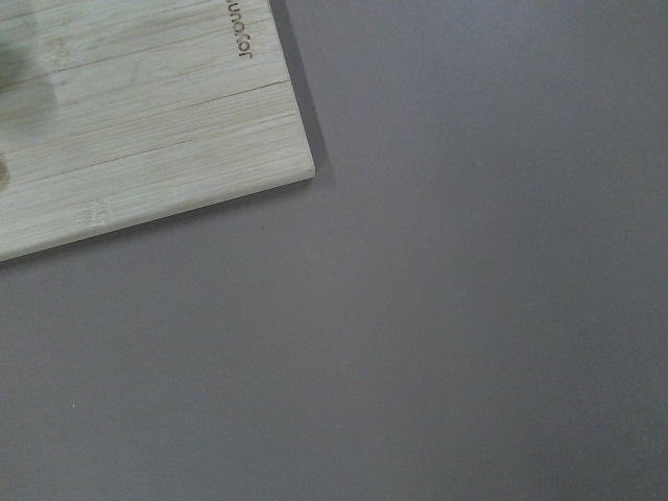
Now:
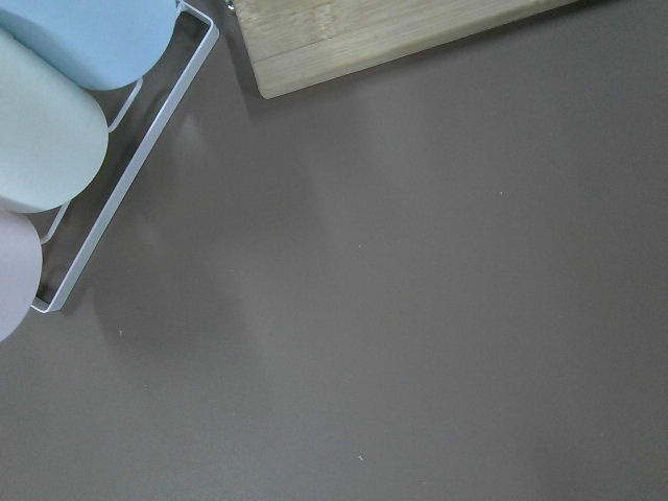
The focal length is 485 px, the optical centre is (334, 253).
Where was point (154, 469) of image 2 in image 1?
out of view
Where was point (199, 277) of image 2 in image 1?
out of view
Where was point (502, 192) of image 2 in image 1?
[76, 404]
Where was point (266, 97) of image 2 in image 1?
out of view
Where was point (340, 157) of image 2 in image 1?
out of view
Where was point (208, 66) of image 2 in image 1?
out of view
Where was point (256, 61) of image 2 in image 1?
out of view
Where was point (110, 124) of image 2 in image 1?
out of view
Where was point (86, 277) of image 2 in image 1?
out of view
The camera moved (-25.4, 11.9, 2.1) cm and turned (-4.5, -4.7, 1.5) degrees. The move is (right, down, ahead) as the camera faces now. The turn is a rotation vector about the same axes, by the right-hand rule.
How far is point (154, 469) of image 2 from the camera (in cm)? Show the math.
In image 1: out of view, so can't triangulate
Depth ~ 34.0 cm
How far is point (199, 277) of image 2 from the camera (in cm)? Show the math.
In image 1: out of view, so can't triangulate
Depth ~ 33.6 cm
